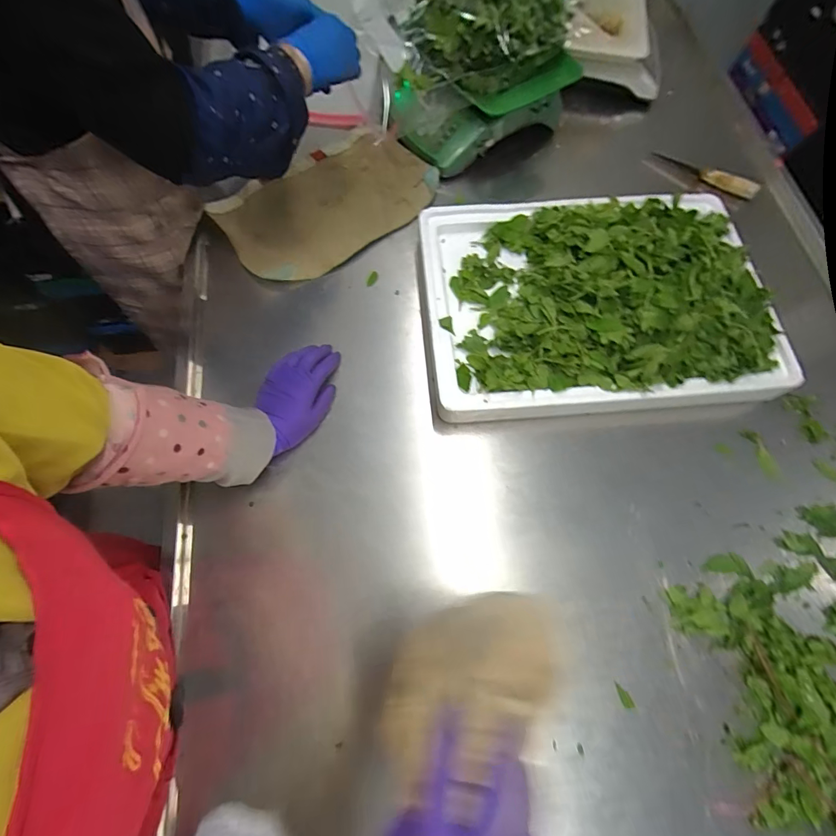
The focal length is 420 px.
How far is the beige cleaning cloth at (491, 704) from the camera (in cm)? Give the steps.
Opposite edges: (478, 594), (478, 788)
Actual size ≈ 15.0 cm
Size in the image = 788 − 594 = 194 px
Distance = focal length × actual size / size in the image = 420 × 15.0 / 194 = 32.5 cm
